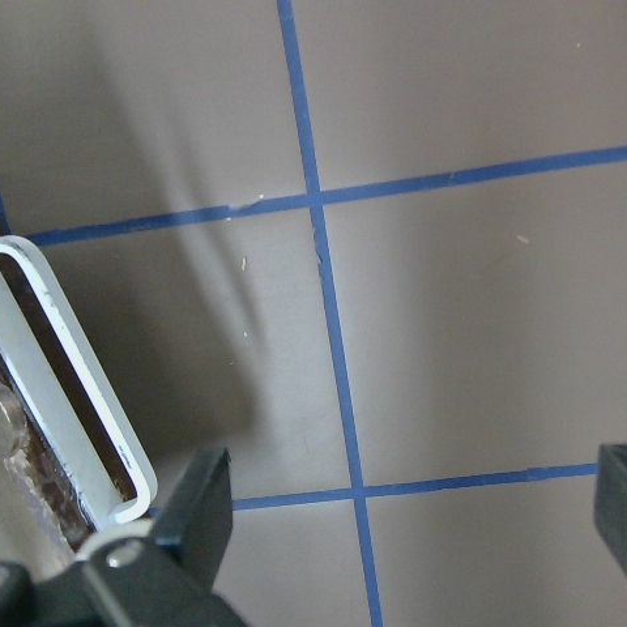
Along the tool's pointing axis, how far past the tip is the handle @ <82, 357>? Tell me briefly.
Measured along the approach axis, the fingertips are short of the handle @ <82, 357> by 5.7 in.
Is the handle @ <82, 357> located at the right of the gripper, in this picture?
no
